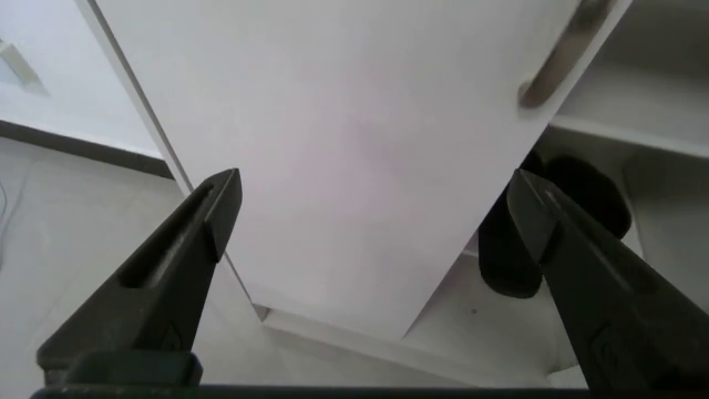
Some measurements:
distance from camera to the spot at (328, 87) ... 0.248 m
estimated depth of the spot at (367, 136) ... 0.277 m
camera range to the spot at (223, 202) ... 0.108 m
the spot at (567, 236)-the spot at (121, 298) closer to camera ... The spot at (121, 298)
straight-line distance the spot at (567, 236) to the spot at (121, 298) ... 0.104 m
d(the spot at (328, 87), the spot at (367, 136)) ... 0.049 m
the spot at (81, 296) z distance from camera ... 0.690 m
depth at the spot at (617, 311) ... 0.073 m
